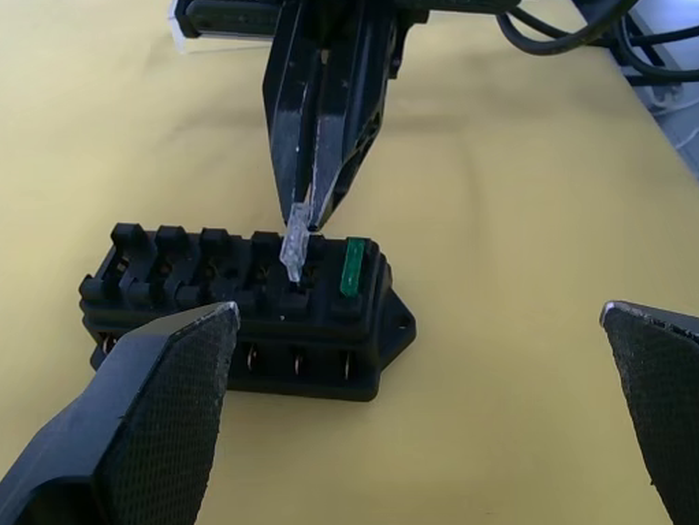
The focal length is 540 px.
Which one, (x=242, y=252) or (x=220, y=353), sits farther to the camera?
(x=242, y=252)

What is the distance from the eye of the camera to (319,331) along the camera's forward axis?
15.3 cm

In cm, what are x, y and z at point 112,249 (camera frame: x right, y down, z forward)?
(-7.6, -0.4, 17.5)

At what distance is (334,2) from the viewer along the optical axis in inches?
6.60

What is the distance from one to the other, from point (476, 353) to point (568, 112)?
0.146 meters

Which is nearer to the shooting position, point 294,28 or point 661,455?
point 661,455

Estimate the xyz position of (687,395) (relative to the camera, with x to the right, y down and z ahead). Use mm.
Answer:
(49, 19, 74)

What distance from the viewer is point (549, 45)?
246 millimetres

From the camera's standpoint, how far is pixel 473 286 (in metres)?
0.189

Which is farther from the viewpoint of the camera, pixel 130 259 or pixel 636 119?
pixel 636 119

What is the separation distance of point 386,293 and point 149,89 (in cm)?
19.0

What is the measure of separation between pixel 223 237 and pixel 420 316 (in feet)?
0.229

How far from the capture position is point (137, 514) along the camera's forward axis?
63 millimetres

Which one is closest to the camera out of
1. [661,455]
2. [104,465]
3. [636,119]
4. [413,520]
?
[104,465]

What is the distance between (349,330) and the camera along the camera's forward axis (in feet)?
0.494

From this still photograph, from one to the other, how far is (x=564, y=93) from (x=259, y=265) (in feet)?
0.618

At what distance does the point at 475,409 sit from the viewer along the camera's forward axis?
0.160 meters

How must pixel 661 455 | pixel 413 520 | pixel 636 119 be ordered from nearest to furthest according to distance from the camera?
pixel 661 455, pixel 413 520, pixel 636 119

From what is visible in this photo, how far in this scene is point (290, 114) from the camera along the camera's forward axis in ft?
0.519

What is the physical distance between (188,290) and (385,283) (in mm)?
60

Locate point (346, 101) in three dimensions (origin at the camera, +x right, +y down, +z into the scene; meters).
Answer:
(-0.001, -0.047, 0.158)

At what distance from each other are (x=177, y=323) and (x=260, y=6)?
144 mm

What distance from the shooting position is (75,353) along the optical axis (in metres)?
0.188
